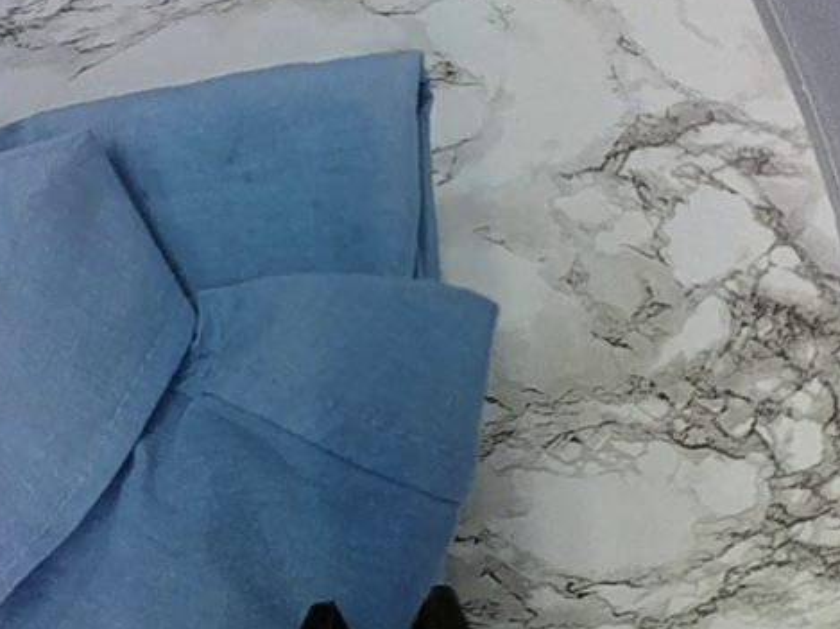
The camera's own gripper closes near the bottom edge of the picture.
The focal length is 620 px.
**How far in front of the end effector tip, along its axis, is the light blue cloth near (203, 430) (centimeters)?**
about 4.3 centimeters

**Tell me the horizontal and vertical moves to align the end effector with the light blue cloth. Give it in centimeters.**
3.4 centimeters left, 0.9 centimeters up

